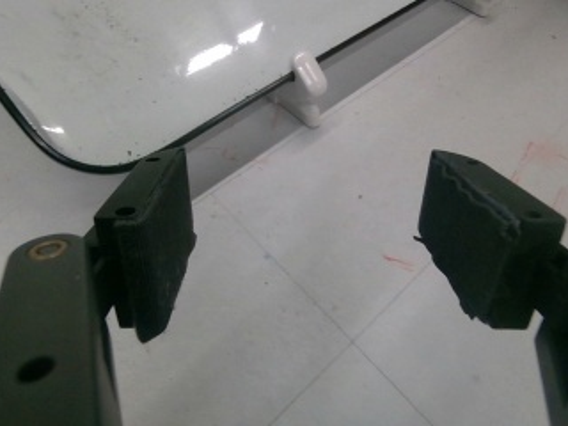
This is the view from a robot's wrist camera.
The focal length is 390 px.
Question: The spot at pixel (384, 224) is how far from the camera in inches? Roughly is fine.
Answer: 7 inches.

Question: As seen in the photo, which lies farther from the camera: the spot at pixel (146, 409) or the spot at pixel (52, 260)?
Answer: The spot at pixel (146, 409).

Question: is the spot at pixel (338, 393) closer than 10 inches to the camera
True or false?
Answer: True.

